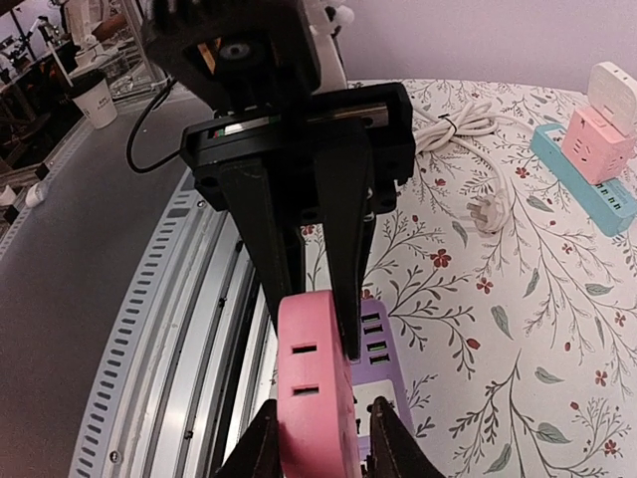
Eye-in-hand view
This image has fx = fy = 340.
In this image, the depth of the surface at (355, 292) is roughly 11.7 centimetres.
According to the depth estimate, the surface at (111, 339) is 27.7 centimetres from the camera.
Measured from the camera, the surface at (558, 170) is 31.7 centimetres away.
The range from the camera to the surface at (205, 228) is 34.8 centimetres.
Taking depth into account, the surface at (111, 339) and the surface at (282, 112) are 28.0 centimetres apart.
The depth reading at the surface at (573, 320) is 22.6 centimetres.
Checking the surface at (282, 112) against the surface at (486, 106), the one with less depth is the surface at (282, 112).
